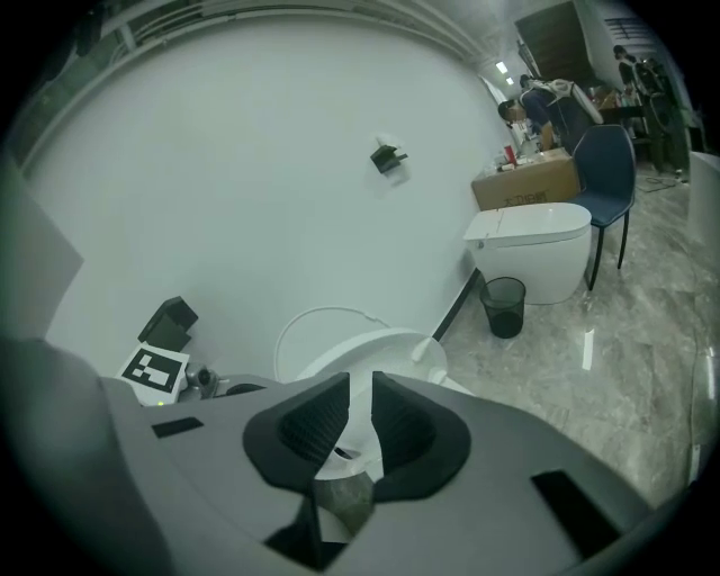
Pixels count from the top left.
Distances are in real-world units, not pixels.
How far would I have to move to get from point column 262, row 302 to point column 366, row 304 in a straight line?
about 41.4 cm
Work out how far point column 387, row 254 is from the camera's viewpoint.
about 76.9 cm
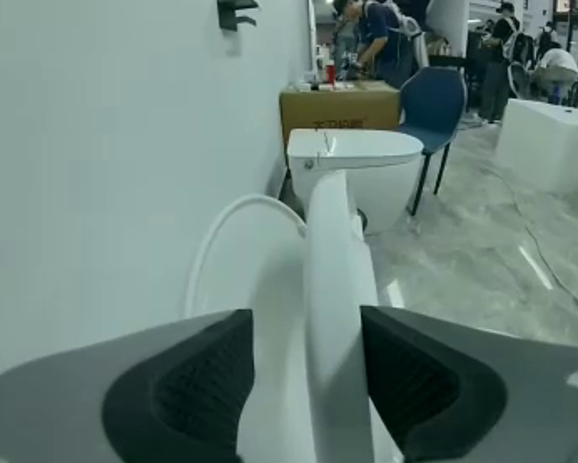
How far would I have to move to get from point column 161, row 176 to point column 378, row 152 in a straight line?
about 87.1 cm
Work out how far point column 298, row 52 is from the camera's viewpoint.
about 226.2 cm
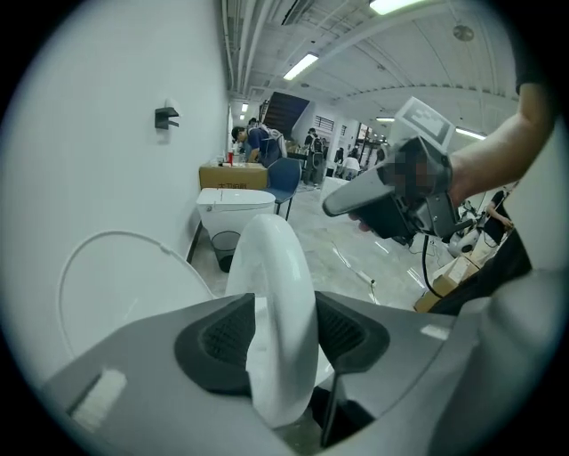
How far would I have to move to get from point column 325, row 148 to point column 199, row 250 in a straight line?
about 468.3 cm
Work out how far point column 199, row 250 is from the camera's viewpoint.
about 112.7 cm
